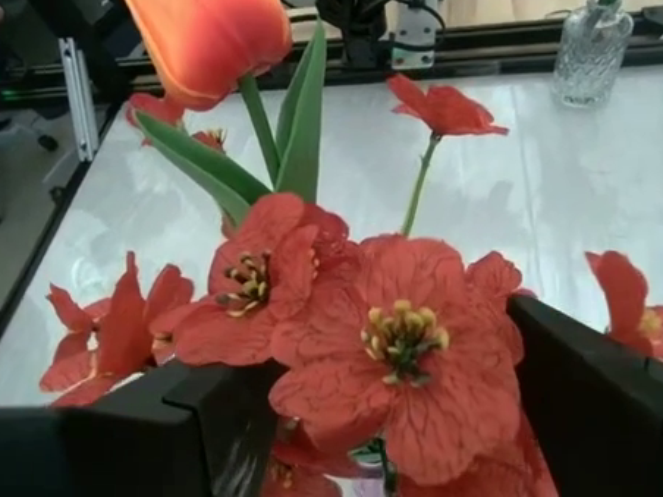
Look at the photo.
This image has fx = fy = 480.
What lateral and vertical jog brings the TCP onto the line toward the orange tulip at pixel (206,28) (inches)? Return JSON. Use signs: + is left and up.

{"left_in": 1.8, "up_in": 2.4}

From the tips of the fingers, how far forward along the approach axis is the orange tulip at pixel (206,28) (inches)? Return JSON.

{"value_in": 0.8}

